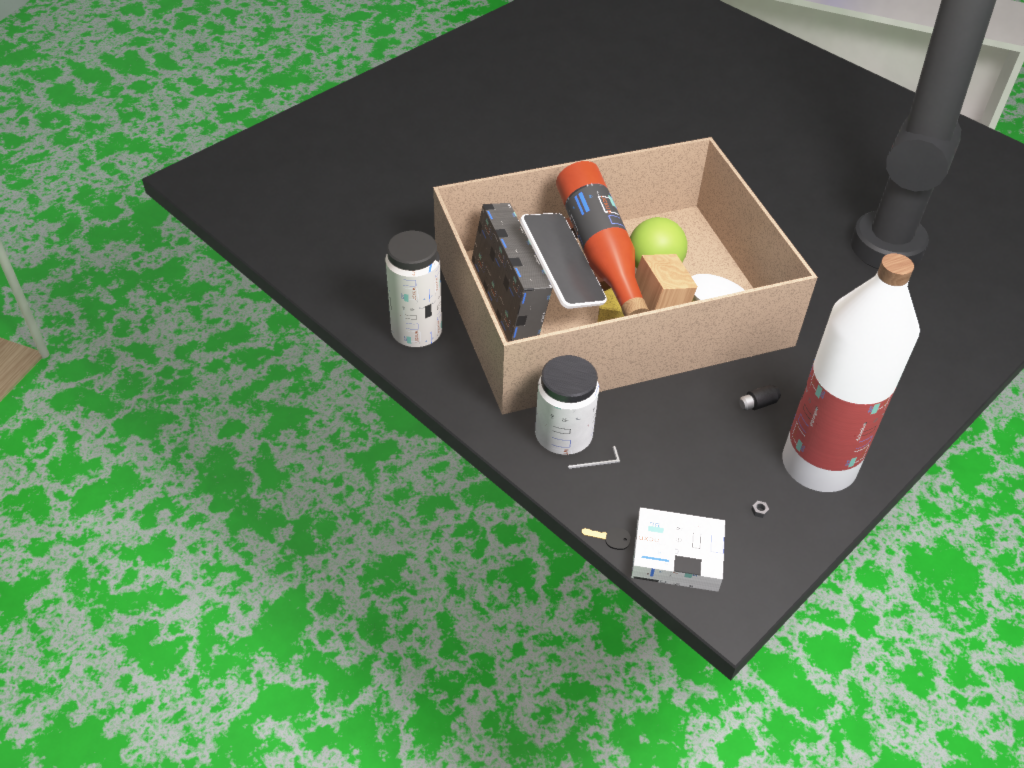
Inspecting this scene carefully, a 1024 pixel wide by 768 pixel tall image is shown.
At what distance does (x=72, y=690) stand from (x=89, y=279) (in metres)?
1.140

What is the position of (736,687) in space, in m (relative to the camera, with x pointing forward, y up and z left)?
(2.013, -0.572, -0.423)

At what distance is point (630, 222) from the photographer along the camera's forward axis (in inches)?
60.62

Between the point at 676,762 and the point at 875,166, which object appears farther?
the point at 676,762

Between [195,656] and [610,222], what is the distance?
1233mm

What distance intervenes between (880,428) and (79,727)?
149.1cm

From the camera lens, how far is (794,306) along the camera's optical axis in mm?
1325

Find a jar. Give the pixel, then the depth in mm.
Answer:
(566, 404), 1188 mm

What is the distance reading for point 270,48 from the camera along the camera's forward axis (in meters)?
3.455

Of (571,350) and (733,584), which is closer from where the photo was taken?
(733,584)

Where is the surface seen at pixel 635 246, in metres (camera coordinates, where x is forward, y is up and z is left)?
(1.386, 0.178, -0.160)

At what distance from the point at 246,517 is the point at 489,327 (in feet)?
3.833

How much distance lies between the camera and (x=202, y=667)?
2011 millimetres

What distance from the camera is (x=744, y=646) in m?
1.096

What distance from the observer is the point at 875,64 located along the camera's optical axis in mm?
2320

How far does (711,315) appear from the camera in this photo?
1.285 meters

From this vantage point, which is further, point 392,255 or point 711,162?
point 711,162

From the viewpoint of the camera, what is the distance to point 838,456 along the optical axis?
1.181 metres

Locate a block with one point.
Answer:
[664,281]
